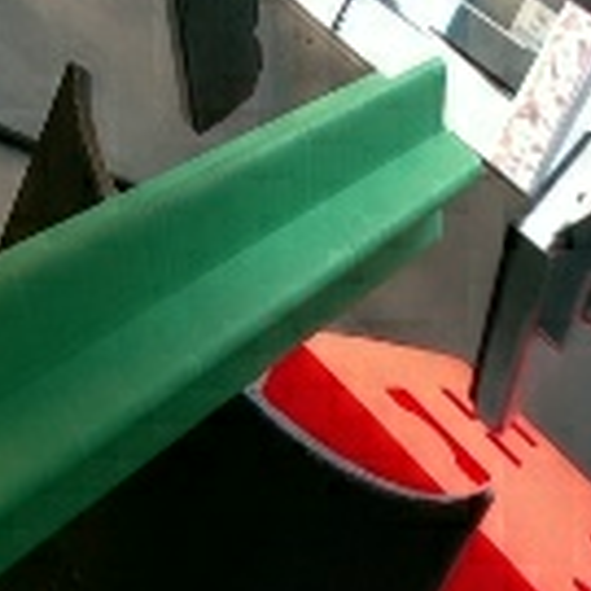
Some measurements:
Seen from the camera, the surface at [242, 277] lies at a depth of 121 millimetres.
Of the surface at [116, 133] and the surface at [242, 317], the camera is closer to the surface at [242, 317].
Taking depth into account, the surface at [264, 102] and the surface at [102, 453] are 533 millimetres apart.
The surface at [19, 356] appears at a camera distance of 99 millimetres.
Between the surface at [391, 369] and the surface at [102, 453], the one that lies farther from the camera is the surface at [391, 369].
